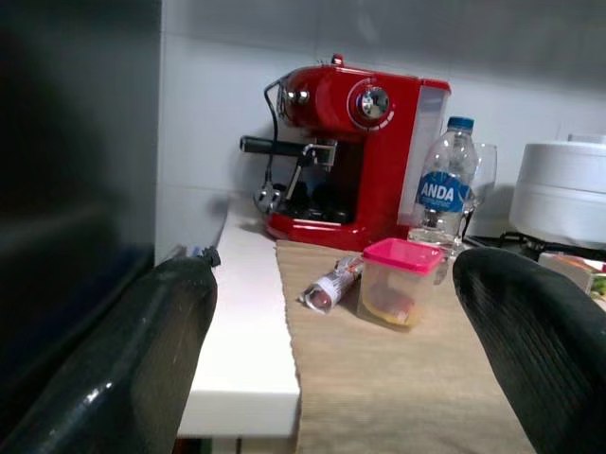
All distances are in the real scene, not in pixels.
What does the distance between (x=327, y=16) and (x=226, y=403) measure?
0.68 meters

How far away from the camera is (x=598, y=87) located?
850mm

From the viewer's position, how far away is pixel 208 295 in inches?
3.62

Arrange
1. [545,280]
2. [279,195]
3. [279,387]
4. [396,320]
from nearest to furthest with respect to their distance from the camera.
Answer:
[545,280]
[279,387]
[396,320]
[279,195]

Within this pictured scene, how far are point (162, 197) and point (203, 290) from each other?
0.68m

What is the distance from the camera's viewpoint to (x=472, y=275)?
0.303ft

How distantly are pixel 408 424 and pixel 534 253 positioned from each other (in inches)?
19.58

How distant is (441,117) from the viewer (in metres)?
0.55

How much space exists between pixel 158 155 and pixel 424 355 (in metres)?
0.58

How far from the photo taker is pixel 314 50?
69.7 cm

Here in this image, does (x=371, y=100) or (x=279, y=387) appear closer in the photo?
(x=279, y=387)

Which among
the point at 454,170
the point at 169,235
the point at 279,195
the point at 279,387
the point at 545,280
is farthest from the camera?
the point at 169,235

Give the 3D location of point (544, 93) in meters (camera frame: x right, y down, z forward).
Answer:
(0.534, -0.293, 0.832)

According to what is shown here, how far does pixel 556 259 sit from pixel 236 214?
0.49 m

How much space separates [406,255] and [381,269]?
3.0 centimetres

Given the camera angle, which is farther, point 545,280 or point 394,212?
point 394,212

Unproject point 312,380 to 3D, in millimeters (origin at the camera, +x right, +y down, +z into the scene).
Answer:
(6, 99, 242)

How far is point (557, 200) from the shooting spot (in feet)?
1.98

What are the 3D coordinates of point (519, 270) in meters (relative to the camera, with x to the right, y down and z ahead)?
(0.045, 0.009, 0.079)

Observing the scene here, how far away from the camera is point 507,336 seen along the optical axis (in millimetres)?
78

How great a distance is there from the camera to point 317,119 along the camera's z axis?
0.53 m

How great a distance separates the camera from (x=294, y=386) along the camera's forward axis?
0.24 metres

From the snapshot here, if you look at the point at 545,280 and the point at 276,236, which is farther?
the point at 276,236
